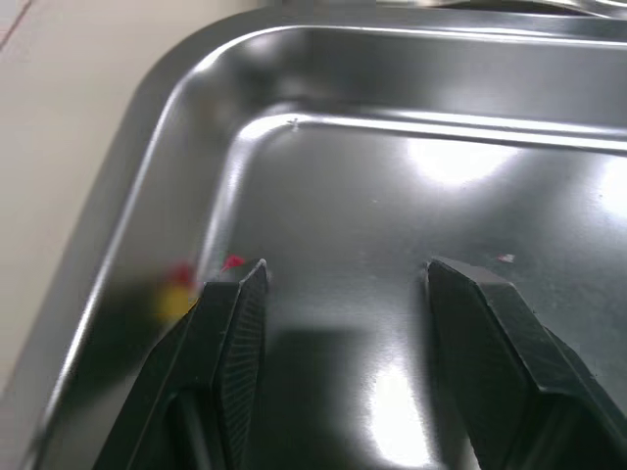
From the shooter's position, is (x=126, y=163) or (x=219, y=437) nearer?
(x=219, y=437)

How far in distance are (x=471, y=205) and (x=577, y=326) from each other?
41 mm

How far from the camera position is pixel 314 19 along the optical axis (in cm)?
11.7

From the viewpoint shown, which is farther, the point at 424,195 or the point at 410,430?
the point at 424,195

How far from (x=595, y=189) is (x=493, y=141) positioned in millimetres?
32

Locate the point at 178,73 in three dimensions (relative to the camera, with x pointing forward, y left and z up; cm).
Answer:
(10.7, 3.8, 4.6)

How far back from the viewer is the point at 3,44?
0.149 metres

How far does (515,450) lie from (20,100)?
17.6 centimetres

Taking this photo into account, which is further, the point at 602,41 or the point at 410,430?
the point at 602,41

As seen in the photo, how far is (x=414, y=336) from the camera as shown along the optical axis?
9.6 centimetres

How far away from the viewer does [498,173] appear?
0.116 meters

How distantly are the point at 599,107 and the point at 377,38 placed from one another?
72 mm

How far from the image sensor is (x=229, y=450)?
65 mm

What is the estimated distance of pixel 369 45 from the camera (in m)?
0.118

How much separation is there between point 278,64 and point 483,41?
0.062 metres

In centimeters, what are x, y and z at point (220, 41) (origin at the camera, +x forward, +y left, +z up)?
(11.4, 2.8, 5.8)

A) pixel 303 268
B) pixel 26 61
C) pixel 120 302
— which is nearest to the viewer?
pixel 120 302

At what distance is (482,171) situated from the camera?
0.383ft

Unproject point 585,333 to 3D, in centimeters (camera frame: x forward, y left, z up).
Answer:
(9.3, -6.6, -2.4)

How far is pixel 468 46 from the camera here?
0.115m

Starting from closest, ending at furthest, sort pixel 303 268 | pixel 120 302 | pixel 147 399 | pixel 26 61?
pixel 147 399 → pixel 120 302 → pixel 303 268 → pixel 26 61

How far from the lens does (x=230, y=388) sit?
6.5cm

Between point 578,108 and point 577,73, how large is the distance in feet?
0.034
